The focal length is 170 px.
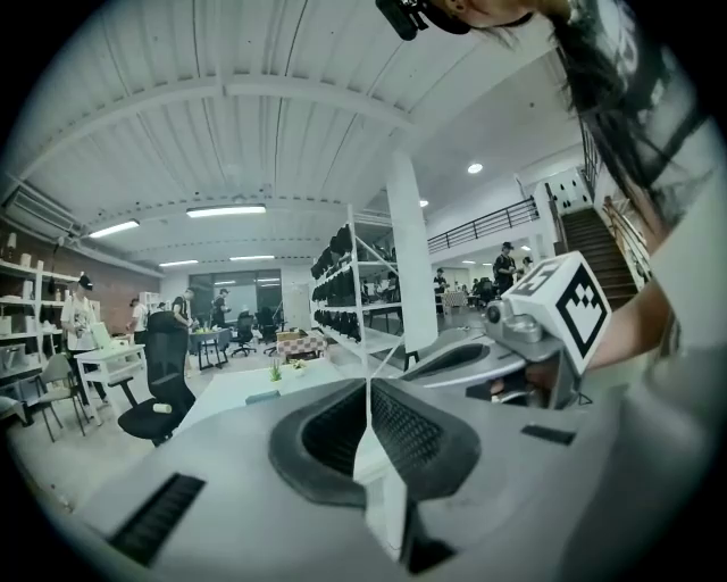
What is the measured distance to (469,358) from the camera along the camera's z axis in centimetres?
14.5

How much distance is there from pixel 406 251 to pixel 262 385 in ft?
5.08

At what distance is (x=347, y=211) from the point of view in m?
3.08

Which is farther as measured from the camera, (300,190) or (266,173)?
(300,190)

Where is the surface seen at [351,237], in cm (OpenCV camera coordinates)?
(-12.1, -52.1, 155.5)

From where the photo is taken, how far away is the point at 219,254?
4.26 metres

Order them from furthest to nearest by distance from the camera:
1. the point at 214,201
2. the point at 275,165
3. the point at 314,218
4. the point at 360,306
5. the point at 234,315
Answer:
1. the point at 234,315
2. the point at 314,218
3. the point at 214,201
4. the point at 275,165
5. the point at 360,306

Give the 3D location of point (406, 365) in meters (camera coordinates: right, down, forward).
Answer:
(0.348, 0.612, 1.351)

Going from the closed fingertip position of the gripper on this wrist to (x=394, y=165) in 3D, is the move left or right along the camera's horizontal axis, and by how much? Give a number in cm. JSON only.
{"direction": "right", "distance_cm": 32.5}

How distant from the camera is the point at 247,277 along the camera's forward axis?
4.74 metres

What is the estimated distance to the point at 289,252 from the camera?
5090 mm

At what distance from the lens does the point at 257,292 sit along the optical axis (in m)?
4.83

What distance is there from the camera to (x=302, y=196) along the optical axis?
8.676 feet

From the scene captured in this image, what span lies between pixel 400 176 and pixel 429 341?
1.72 m

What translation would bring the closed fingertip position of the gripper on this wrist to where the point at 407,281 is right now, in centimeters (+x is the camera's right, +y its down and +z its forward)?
(40.9, -16.3, 153.0)

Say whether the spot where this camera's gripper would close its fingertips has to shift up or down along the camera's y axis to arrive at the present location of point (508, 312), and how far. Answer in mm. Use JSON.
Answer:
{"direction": "up", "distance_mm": 36}

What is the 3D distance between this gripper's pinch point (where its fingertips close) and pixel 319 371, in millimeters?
832

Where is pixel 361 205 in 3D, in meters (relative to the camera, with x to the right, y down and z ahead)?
(-0.054, -1.754, 3.210)

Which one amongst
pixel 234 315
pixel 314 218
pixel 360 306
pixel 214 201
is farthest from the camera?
pixel 234 315

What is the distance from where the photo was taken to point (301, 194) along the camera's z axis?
8.511ft

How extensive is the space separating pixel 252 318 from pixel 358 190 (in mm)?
4138

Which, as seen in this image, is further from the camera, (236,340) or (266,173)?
(236,340)

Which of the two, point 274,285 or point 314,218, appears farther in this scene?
point 274,285

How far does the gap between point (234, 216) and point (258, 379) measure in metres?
3.48

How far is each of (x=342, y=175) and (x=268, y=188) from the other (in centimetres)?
117.7

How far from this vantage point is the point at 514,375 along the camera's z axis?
99mm

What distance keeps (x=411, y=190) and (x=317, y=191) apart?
1729mm
